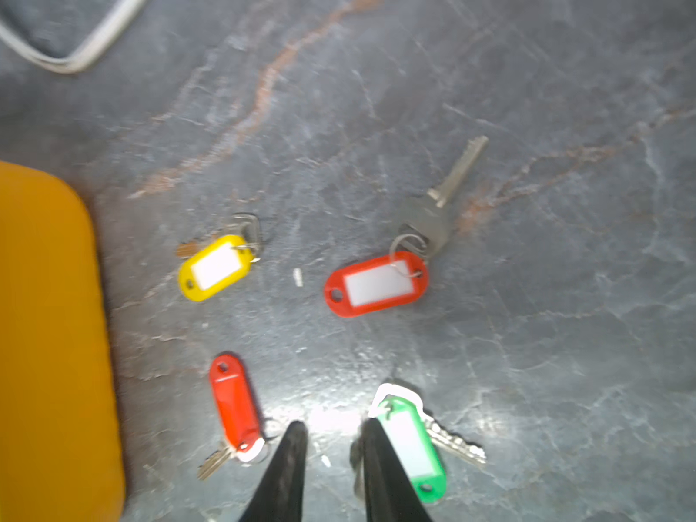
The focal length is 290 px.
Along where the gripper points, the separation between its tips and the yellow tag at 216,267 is 73 millimeters.
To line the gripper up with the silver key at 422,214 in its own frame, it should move 37 millimeters to the right and 47 millimeters up.
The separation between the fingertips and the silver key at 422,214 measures 85 millimeters.
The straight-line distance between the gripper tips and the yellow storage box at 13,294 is 151 millimeters.
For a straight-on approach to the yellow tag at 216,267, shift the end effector 63 millimeters to the left and 16 millimeters up.
